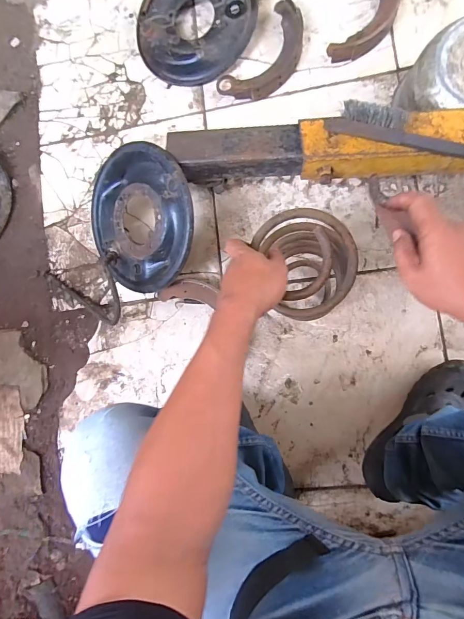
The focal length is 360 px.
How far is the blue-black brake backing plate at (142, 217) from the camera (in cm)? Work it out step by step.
Edges: (143, 141), (143, 294)
Actual size ≈ 29.6 cm
Size in pixels = 294 - 141 = 153 px
Depth = focal length × actual size / size in pixels = 360 × 29.6 / 153 = 69.6 cm
